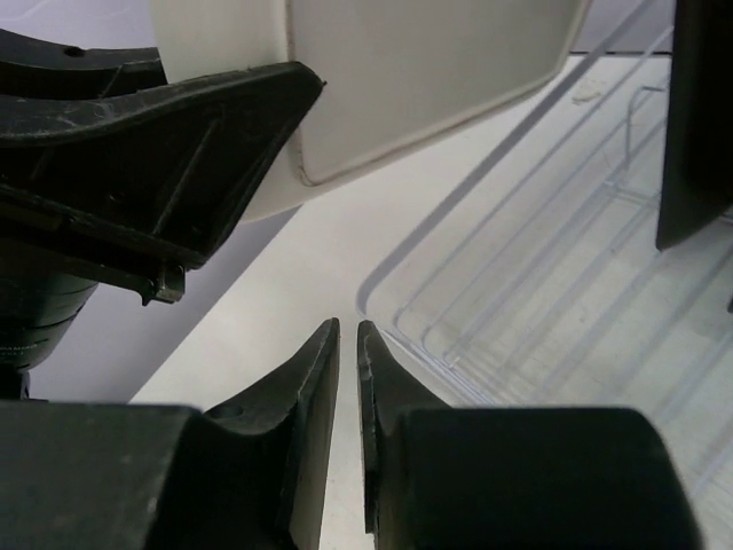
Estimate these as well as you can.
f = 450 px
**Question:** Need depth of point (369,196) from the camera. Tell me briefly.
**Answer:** 53.6 centimeters or so.

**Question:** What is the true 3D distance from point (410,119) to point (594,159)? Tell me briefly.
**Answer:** 25.2 centimeters

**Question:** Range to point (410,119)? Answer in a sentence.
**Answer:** That's 20.8 centimeters.

